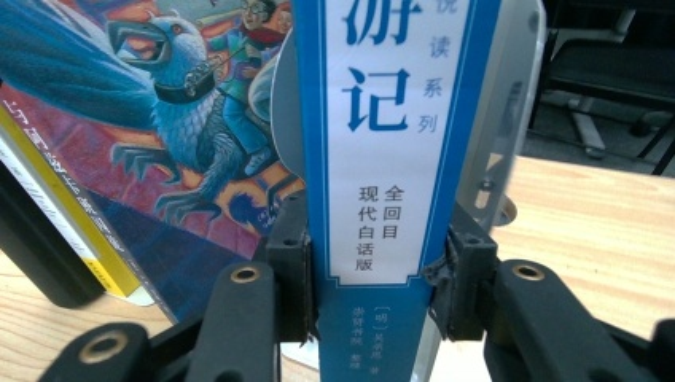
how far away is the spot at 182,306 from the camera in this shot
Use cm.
17.2 centimeters
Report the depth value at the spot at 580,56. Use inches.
45.9 inches
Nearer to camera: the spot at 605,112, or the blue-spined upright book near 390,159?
The blue-spined upright book near 390,159
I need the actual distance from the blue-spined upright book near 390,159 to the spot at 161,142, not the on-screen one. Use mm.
129 millimeters
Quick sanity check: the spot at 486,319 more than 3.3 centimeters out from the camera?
Yes
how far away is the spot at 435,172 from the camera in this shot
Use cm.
6.5 centimeters
